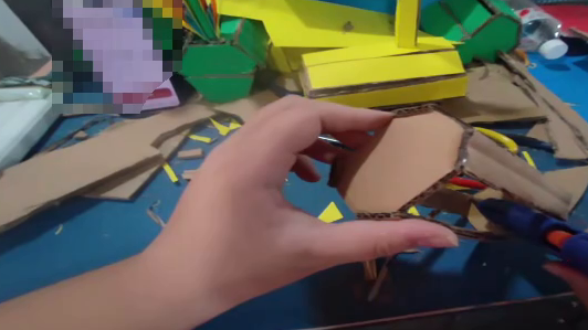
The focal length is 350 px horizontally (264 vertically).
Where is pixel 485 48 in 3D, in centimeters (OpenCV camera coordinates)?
(27.5, -22.2, 47.1)

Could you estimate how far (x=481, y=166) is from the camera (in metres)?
0.138

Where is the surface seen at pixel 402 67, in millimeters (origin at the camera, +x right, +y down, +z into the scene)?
(115, -136, 358)

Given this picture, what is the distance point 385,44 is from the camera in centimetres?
38.8

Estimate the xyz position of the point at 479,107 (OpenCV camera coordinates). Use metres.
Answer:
(0.217, -0.088, 0.386)

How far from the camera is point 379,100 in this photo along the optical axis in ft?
1.204

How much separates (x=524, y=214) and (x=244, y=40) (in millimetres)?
366

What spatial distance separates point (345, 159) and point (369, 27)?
16.66 inches

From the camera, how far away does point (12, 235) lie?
12.36 inches

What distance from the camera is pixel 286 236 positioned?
151mm

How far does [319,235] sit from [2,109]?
0.449m

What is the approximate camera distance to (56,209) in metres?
0.332

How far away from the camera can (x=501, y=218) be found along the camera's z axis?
225mm

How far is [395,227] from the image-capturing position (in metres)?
0.145

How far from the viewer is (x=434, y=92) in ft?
1.198

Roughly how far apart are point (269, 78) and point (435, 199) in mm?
328

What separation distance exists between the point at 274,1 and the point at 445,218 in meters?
0.457
